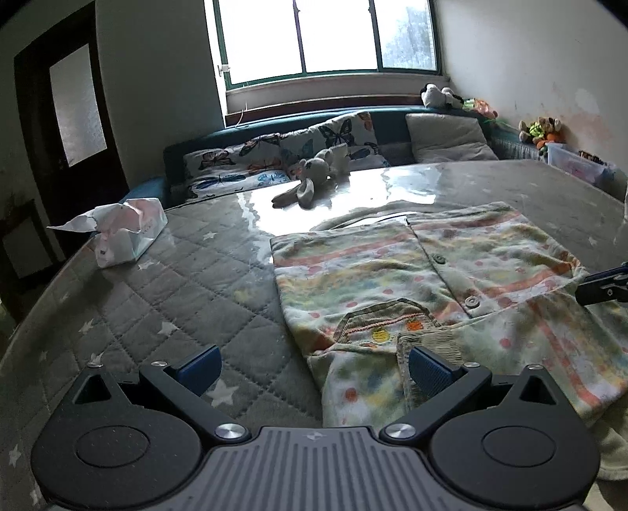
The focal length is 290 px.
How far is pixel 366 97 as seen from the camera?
1892 mm

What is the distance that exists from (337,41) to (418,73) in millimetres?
837

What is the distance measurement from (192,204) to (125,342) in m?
0.372

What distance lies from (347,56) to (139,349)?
9.176ft

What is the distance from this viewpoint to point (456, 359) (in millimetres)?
158

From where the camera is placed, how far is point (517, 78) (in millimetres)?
1372

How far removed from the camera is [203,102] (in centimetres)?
151.0

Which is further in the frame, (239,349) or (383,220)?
(383,220)

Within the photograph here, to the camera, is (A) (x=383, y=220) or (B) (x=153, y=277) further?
(A) (x=383, y=220)

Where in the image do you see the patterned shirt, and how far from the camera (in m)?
(432, 275), 0.258 m

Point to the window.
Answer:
(326, 39)

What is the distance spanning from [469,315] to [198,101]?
1.924 meters

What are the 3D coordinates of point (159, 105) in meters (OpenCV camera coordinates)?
(-1.006, -1.093, 1.435)

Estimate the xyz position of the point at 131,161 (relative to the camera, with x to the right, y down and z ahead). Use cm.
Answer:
(-125.5, -77.5, 157.6)

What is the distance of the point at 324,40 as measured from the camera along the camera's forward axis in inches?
77.22

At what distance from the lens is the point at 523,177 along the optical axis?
48.8 cm

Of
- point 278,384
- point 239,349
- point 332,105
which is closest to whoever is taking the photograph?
point 278,384

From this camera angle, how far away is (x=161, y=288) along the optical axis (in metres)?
0.297

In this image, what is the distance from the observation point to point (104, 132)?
141.5cm

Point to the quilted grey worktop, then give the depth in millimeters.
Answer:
(188, 275), 311 millimeters
